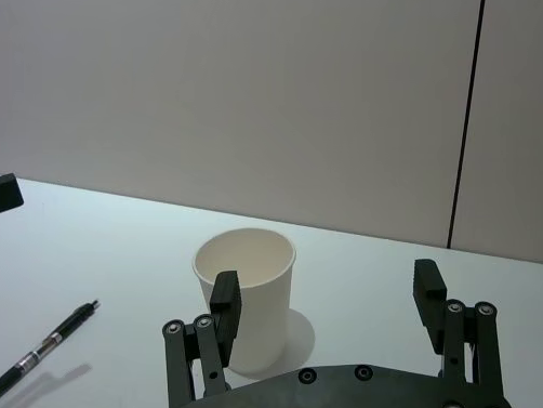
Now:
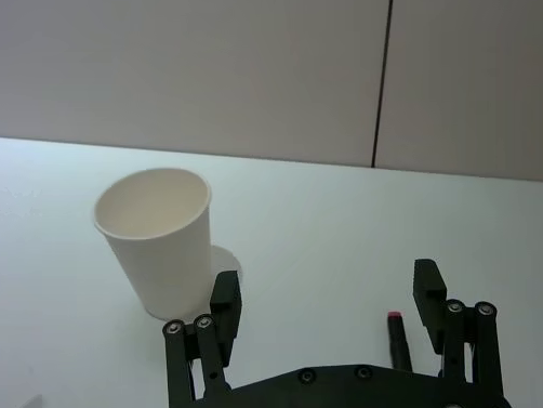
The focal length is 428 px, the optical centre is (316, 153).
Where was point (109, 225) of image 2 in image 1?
[205, 272]
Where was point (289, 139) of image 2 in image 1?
[368, 213]
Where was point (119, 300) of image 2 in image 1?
hidden
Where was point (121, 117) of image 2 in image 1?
[218, 182]
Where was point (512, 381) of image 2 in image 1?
out of view
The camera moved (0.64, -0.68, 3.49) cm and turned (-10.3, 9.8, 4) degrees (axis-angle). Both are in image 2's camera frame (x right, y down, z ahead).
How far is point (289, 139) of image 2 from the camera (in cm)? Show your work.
Match in image 1: (368, 213)
Lens distortion: small
Without the rotation = (368, 213) rotated by (10.3, -9.8, -4) degrees = (296, 134)
Shift in x = 296 - 289 = 7 px, too small to triangulate
Depth ≈ 55.2 cm
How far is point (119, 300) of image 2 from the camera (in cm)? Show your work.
Match in image 1: hidden, so can't triangulate
Depth ≈ 40.9 cm
